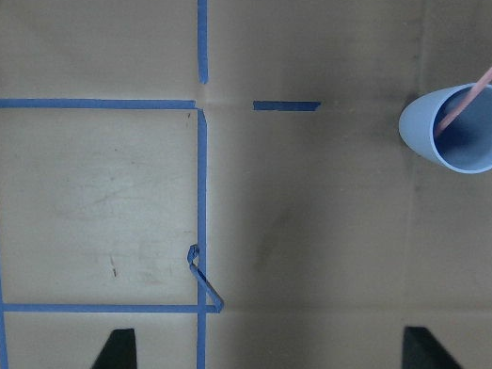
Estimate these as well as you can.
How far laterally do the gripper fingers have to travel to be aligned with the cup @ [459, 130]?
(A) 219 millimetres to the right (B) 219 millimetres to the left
A
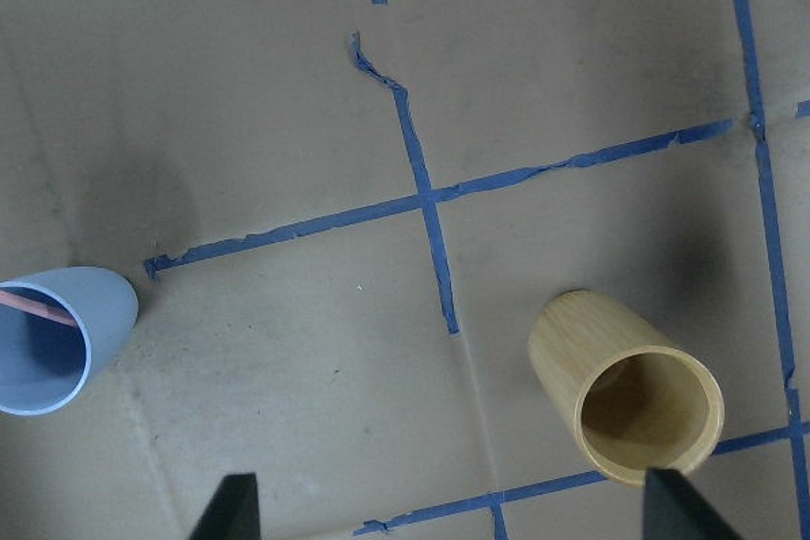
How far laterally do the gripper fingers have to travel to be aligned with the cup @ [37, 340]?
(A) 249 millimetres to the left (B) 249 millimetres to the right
A
